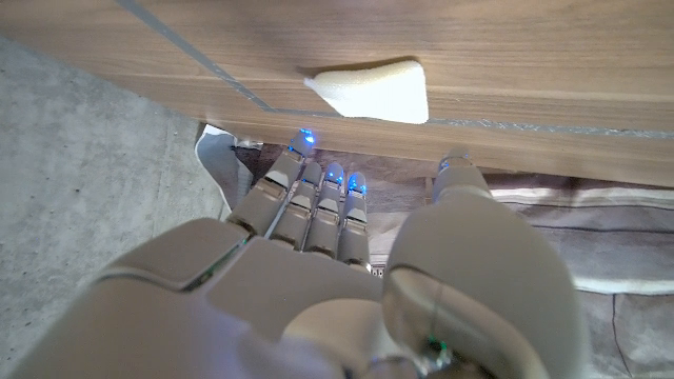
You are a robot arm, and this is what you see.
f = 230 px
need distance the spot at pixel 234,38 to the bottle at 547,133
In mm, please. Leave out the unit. No bottle in view.
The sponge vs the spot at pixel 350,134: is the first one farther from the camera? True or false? False.
